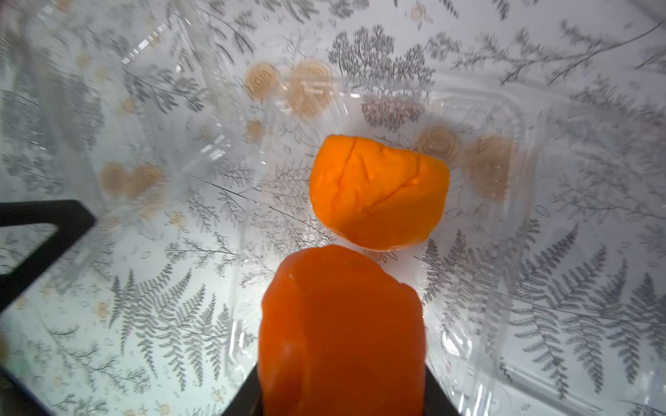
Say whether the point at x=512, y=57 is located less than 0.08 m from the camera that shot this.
No.

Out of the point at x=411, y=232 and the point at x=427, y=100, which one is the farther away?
point at x=427, y=100

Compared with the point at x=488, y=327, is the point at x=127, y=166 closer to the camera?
No.

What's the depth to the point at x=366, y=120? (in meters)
0.172

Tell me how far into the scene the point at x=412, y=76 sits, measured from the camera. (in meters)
0.165

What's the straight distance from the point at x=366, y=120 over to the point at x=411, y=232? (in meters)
0.092

